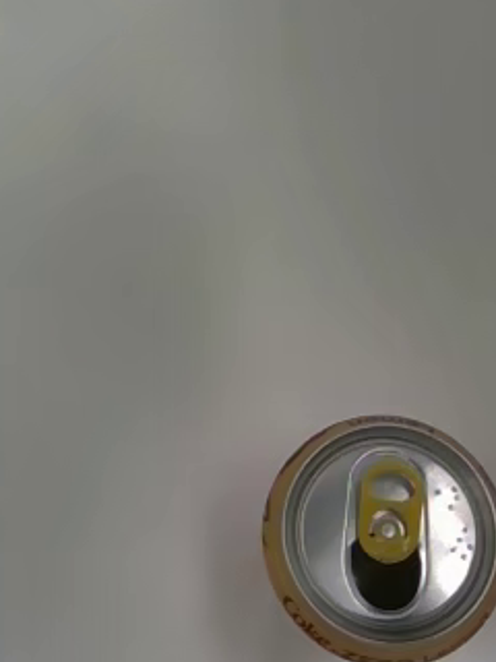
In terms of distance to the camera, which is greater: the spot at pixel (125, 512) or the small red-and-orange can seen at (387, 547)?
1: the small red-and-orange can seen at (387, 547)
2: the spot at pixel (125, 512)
2

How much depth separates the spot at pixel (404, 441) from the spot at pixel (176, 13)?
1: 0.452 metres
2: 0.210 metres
2

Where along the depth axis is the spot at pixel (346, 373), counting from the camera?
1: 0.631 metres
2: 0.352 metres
2

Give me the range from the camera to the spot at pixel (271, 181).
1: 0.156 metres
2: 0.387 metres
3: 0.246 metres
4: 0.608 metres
2

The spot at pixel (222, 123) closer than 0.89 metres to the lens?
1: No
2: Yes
2

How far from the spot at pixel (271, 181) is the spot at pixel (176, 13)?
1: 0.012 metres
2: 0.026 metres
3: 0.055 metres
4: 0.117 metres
4

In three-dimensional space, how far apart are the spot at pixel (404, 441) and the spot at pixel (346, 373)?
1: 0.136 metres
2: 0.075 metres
1

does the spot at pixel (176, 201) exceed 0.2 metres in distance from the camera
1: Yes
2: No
1

